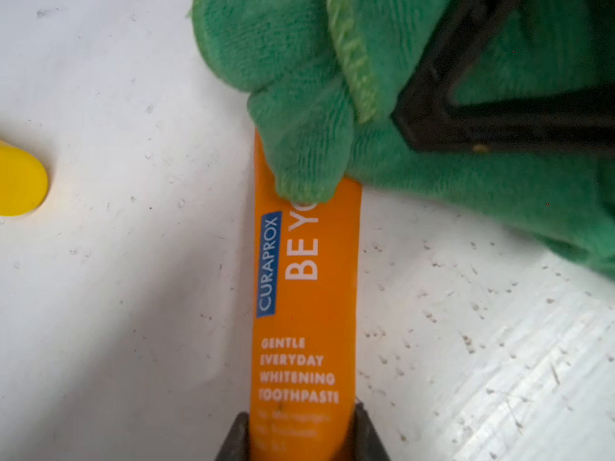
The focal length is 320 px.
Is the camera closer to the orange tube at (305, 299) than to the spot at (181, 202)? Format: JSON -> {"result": true}
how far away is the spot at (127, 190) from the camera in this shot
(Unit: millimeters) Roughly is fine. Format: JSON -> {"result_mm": 140}
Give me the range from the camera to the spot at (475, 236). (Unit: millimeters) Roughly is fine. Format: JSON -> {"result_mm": 110}
